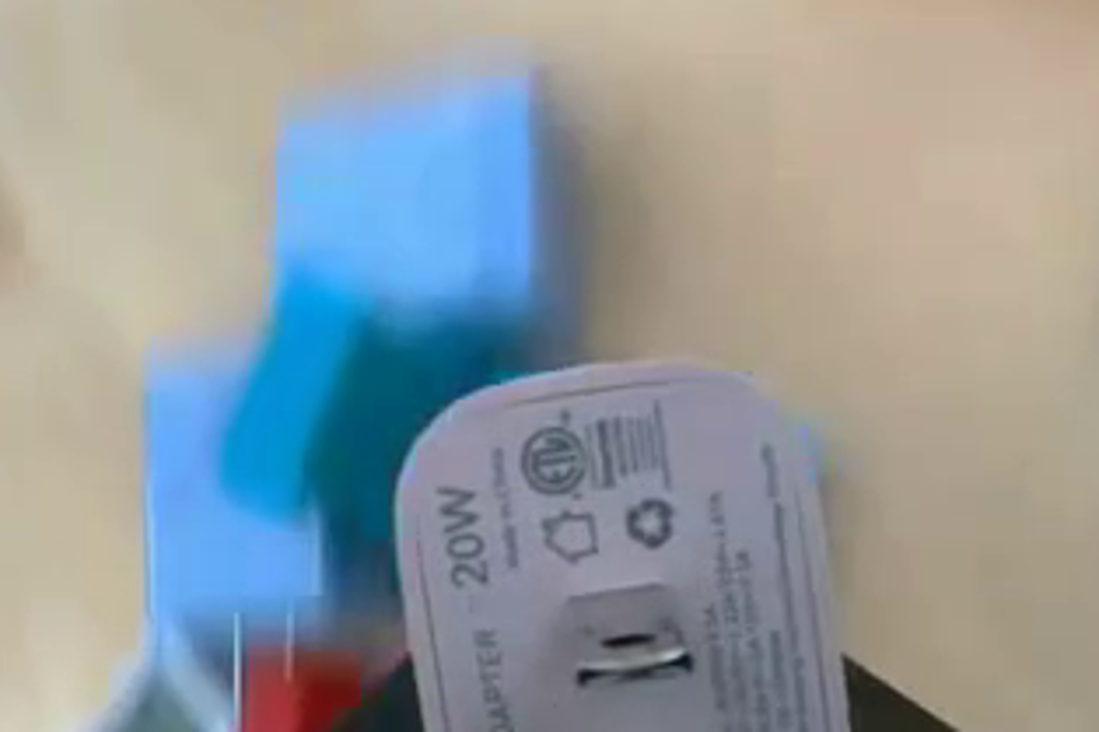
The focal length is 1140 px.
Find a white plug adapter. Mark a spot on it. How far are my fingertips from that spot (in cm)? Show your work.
Where the fingertips would meet: at (633, 682), depth ≈ 10.9 cm
White plug adapter: at (628, 681), depth ≈ 7.2 cm
Forward = object depth - fingertip depth = 7.2 - 10.9 = -3.7 cm
Right of the fingertips ≈ -0.4 cm
Down from the fingertips ≈ -0.6 cm
Straight-line distance = sqrt(forward^2 + right^2 + down^2) = sqrt((-3.7)^2 + (-0.4)^2 + (-0.6)^2) = 3.8 cm
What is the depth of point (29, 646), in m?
0.273
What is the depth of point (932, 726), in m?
0.084
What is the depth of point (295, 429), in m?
0.177
